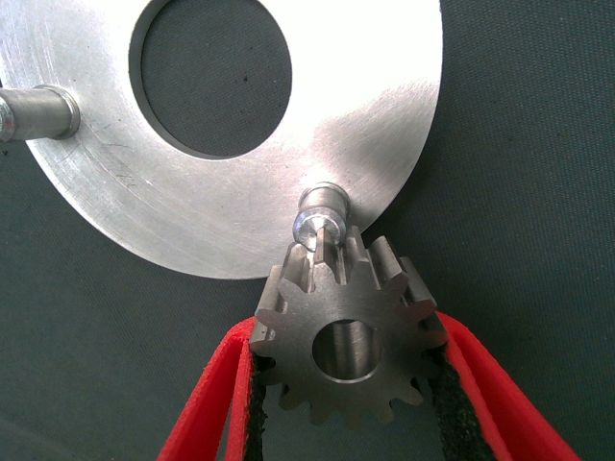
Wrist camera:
Judging by eye, the pin at (x=318, y=215) is 10 centimeters from the camera.
The segment joining the pin at (x=318, y=215) and the surface at (x=302, y=36) has a length of 5 centimeters.
The direct distance between the surface at (x=106, y=93) and the gear at (x=349, y=338) works out to 10 centimeters.
From the lens, the surface at (x=341, y=234) is about 9 centimeters away.
